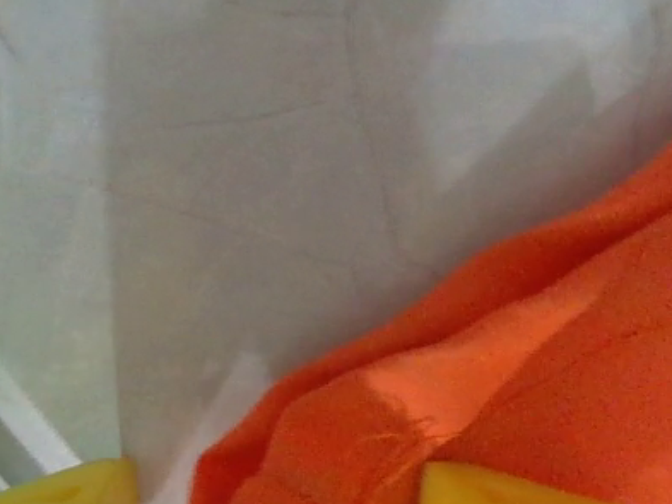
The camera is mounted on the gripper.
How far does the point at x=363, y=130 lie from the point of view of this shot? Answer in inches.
Around 2.7 in.
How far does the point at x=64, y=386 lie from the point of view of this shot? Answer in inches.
Around 3.2 in.
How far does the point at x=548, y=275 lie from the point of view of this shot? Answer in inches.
Around 3.1 in.
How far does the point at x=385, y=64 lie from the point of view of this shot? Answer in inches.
Around 2.6 in.
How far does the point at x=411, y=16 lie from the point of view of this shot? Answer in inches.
Around 2.6 in.
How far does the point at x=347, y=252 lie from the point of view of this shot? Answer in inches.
Around 3.0 in.
